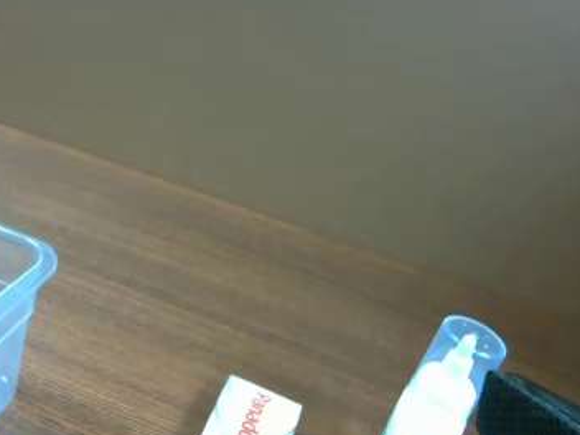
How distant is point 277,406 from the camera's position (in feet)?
1.109

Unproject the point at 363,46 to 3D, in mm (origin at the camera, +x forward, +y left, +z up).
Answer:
(550, -74, 175)

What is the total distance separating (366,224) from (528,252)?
178 mm

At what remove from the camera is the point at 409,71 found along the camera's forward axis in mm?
555

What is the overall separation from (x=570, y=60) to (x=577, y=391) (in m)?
0.309

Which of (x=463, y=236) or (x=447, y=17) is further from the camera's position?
(x=463, y=236)

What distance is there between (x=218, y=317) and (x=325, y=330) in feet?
0.317

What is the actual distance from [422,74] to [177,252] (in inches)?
12.02

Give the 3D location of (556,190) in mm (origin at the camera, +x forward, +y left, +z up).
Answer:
(588, -277, 29)

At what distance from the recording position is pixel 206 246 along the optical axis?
0.539 meters

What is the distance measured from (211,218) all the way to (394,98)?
0.236 m

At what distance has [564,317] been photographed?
64.7 cm

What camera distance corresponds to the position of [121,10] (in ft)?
1.853

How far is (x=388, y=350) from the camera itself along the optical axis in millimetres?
477

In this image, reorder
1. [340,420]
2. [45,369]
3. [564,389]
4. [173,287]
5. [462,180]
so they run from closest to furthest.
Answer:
[45,369] < [340,420] < [173,287] < [564,389] < [462,180]

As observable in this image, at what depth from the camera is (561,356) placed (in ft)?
1.847

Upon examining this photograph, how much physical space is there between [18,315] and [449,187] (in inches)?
18.60

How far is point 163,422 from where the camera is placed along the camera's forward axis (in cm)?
32.9

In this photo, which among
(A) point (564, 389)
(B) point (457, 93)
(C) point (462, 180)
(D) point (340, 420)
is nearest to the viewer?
(D) point (340, 420)

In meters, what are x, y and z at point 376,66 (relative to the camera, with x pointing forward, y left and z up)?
(0.557, -0.088, 0.156)

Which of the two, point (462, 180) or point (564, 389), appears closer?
point (564, 389)

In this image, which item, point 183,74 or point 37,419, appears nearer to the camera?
point 37,419

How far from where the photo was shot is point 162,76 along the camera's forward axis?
1.935 feet
